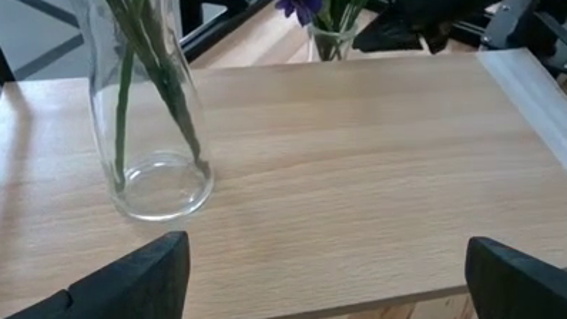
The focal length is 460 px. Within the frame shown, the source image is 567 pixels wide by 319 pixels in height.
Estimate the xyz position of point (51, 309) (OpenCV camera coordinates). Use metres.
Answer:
(-0.034, 0.022, 0.067)

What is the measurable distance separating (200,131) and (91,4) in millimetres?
88

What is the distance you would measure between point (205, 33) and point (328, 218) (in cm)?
43.2

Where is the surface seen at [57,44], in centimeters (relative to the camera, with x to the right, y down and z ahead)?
(-98.7, -50.1, 205.4)

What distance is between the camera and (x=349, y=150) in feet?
0.968

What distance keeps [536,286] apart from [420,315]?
32.5 centimetres

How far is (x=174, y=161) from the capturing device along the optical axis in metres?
0.245

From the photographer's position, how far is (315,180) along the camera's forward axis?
0.276 meters

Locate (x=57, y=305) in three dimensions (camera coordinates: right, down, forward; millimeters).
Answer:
(-34, 22, 69)

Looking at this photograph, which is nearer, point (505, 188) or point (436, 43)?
point (505, 188)

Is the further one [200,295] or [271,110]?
[271,110]

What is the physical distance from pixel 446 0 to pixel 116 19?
1.198ft

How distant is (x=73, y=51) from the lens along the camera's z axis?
2027 mm

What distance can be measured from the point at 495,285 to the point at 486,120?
0.844 ft

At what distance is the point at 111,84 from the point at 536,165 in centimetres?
25.8

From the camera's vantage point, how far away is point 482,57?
37.6cm

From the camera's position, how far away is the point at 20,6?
7.396 feet

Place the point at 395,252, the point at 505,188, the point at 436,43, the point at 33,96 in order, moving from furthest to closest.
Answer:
the point at 436,43
the point at 33,96
the point at 505,188
the point at 395,252

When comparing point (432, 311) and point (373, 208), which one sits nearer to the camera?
point (373, 208)

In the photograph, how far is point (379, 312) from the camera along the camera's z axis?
0.376 meters

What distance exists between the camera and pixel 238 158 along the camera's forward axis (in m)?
0.285

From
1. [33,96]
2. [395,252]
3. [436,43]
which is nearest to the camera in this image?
[395,252]

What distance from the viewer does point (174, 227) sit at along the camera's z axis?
0.810ft
